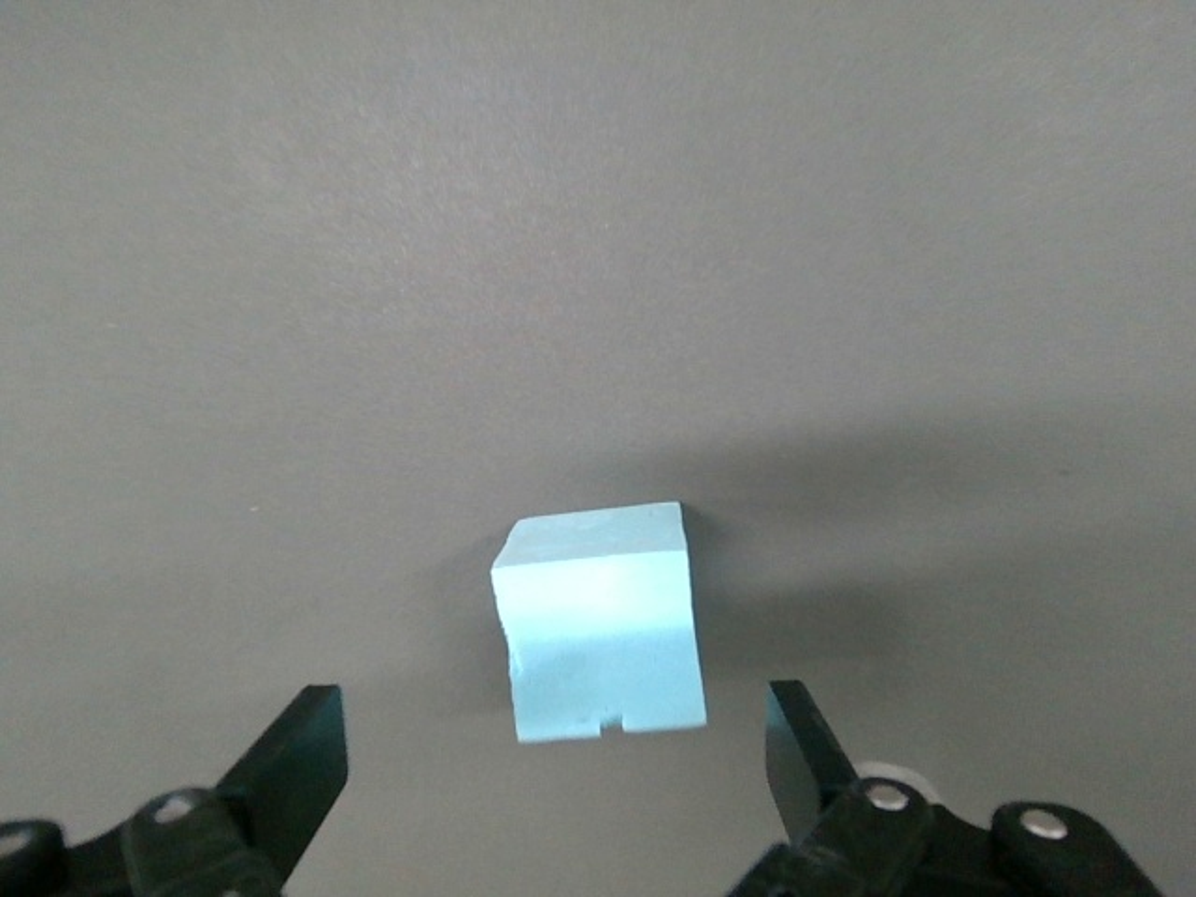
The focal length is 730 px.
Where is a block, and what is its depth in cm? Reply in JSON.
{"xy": [602, 626], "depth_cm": 21.4}
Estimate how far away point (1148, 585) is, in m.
0.271
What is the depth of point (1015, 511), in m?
0.269
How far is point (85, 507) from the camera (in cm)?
28.6
